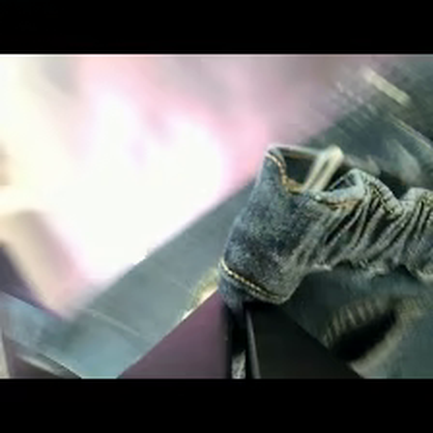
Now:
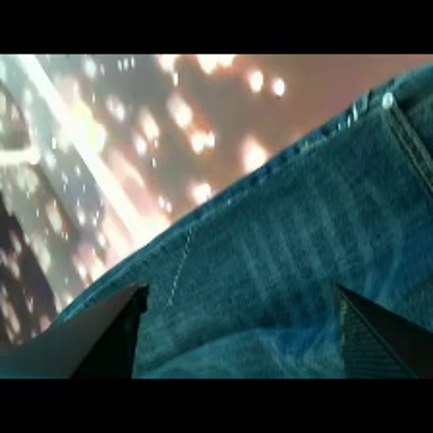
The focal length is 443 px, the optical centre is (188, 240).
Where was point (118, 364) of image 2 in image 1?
on the gripper
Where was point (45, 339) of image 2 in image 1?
on the gripper
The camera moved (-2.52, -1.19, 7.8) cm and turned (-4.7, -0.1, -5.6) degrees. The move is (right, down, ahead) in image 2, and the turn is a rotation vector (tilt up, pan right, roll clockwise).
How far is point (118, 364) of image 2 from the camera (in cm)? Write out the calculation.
In image 1: it moves with the camera, so can't triangulate
Estimated depth ≈ 14.2 cm
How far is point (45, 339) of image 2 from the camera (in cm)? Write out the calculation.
In image 1: it moves with the camera, so can't triangulate
Estimated depth ≈ 11.9 cm
